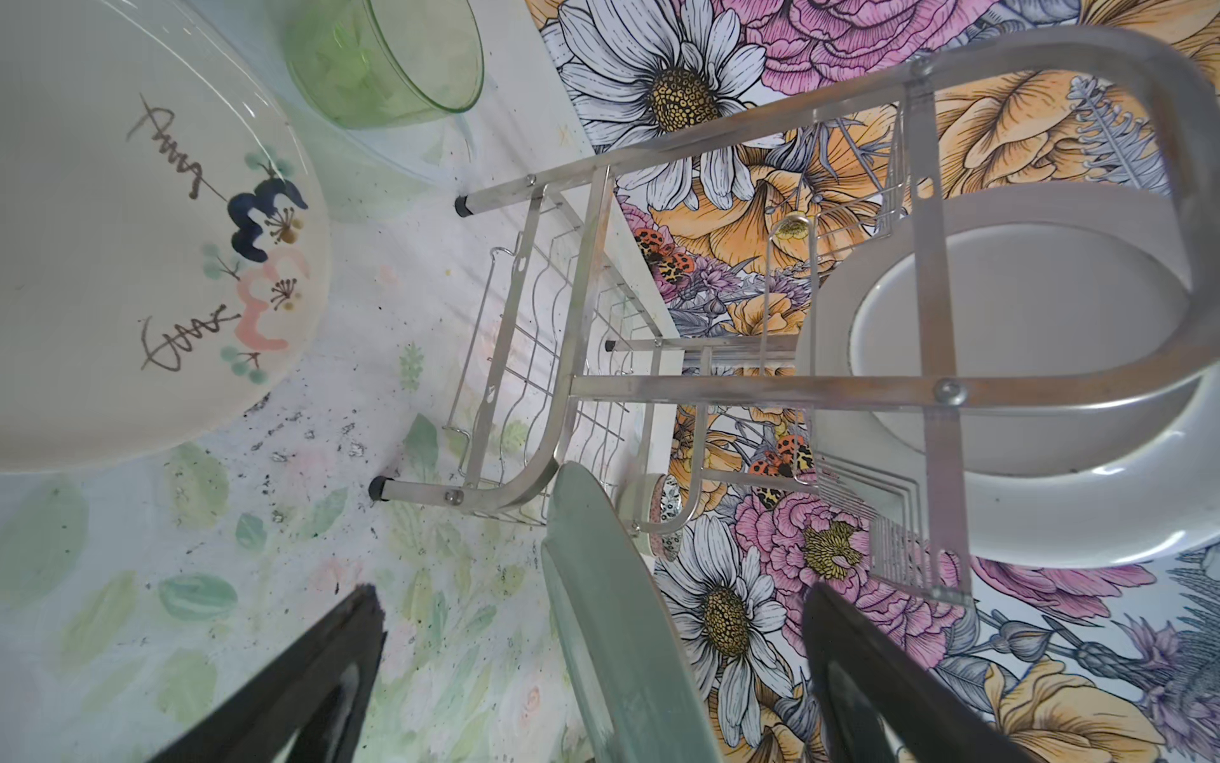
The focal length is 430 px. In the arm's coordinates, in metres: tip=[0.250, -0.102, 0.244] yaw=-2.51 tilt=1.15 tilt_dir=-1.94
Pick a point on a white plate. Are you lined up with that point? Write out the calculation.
White plate: pixel (167, 258)
Spot straight below the gripper: (148, 495)
Gap right in the image: about 0.001 m
Gap up in the image: about 0.107 m
Image right, in the arm's axes = (cos(yaw), sin(yaw)) = (cos(-2.51), sin(-2.51)) = (-0.807, -0.590)
Image up, in the arm's axes = (-sin(yaw), cos(yaw)) = (0.590, -0.807)
Move = gap right * image right + gap up * image up = 0.001 * (-0.807, -0.590) + 0.107 * (0.590, -0.807) = (0.062, -0.087) m
Goal = tip + move = (0.250, -0.102) + (0.062, -0.087) = (0.312, -0.189) m
Length of the move = sqrt(0.062^2 + (-0.087)^2) = 0.107 m
Lined up (within 0.02 m)? 0.107 >= 0.02, so no
